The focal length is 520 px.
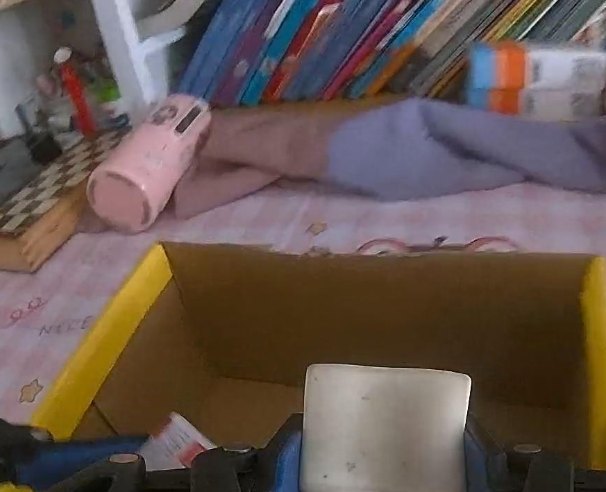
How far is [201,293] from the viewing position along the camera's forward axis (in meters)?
0.306

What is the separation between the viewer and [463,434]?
0.394 ft

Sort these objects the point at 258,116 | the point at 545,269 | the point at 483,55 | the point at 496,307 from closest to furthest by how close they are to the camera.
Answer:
the point at 545,269 < the point at 496,307 < the point at 483,55 < the point at 258,116

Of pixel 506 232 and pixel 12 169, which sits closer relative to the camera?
pixel 506 232

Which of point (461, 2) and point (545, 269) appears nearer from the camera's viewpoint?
point (545, 269)

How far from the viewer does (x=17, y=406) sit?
381 mm

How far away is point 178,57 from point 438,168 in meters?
0.415

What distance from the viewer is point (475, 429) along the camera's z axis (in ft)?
0.388

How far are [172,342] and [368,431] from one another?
0.205 metres

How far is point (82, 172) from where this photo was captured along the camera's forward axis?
63.0cm

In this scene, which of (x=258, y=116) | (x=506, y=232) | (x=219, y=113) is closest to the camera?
(x=506, y=232)

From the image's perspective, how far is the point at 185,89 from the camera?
0.705m

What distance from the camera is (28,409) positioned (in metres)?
0.376

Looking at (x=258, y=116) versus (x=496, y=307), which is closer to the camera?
(x=496, y=307)

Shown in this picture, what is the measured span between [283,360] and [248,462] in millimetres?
221

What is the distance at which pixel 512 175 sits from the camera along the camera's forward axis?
48.3 cm

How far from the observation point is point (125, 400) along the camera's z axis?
262 millimetres

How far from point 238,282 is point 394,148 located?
10.32 inches

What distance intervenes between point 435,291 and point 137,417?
0.579ft

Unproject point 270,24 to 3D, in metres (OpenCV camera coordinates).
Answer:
(-0.047, -0.276, 0.608)

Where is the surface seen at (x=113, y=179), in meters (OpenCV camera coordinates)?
(-0.196, -0.071, 0.511)

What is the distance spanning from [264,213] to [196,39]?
0.345 meters

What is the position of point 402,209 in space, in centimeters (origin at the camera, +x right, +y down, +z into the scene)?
(9.3, -3.6, 48.8)
